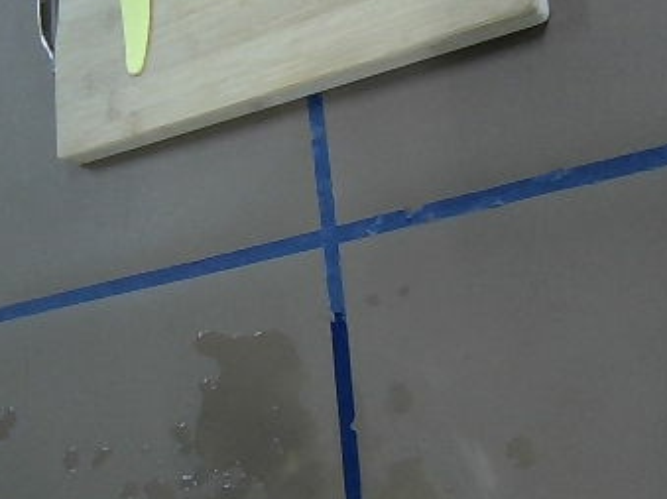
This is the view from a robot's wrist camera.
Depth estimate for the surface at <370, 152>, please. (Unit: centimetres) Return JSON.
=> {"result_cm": 49.4}
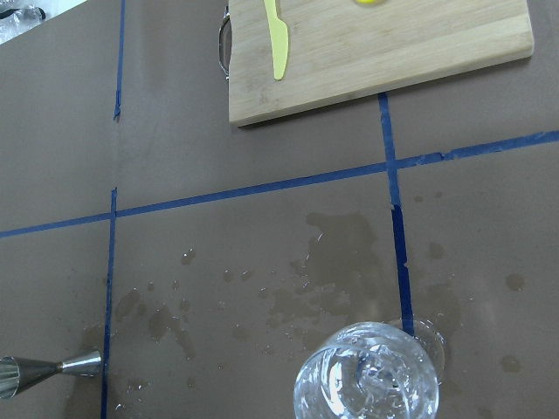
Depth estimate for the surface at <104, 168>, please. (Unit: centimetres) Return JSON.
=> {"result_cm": 61.5}
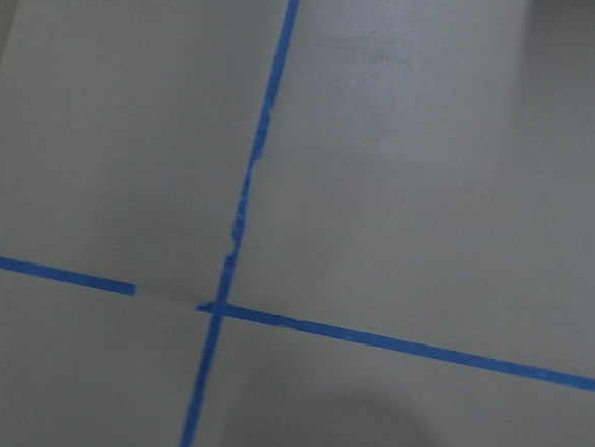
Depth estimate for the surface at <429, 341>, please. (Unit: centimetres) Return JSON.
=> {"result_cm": 40.4}
